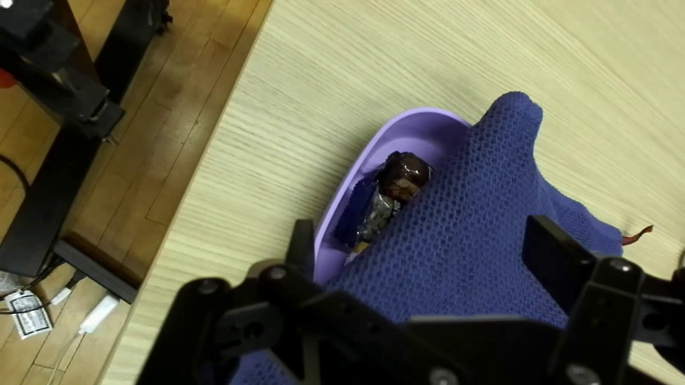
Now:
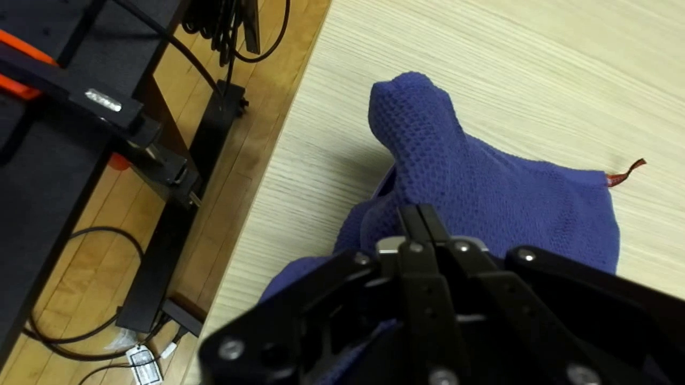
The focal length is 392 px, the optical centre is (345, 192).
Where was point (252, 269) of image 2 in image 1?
[197, 243]
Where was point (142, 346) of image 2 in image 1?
[26, 291]
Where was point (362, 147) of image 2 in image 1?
[339, 103]
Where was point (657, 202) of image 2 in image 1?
[602, 191]
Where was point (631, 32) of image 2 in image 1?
[606, 15]
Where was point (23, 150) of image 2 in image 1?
out of view
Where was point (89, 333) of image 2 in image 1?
out of view
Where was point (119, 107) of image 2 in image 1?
[9, 1]
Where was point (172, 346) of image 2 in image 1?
[66, 292]
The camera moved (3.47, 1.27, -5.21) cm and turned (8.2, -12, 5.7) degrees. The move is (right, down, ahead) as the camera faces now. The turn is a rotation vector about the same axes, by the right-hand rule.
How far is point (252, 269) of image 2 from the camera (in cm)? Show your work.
Match in image 1: (197, 243)
Lens distortion: small
Without the rotation = (197, 243) rotated by (-8.2, 12, -5.7) degrees = (290, 308)
Parallax in y = 308 - 269 = 39 px
Pixels from centre = 308 - 192 = 116 px
Depth = (focal length × move down - pixels from centre × move ahead) / parallax = (392 × 1.27 - 116 × (-5.21)) / 39 = (497.84 - (-604.36)) / 39 = 1102.2 / 39 = 28.3 cm
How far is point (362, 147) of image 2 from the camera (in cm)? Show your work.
Match in image 1: (339, 103)
Lens distortion: small
Without the rotation = (339, 103) rotated by (-8.2, 12, -5.7) degrees = (415, 157)
Parallax in x = 415 - 362 = 53 px
Pixels from centre = 415 - 345 = 70 px
Depth = (focal length × move right - pixels from centre × move ahead) / parallax = (392 × 3.47 - 70 × (-5.21)) / 53 = (1360.24 - (-364.7)) / 53 = 1724.94 / 53 = 32.5 cm
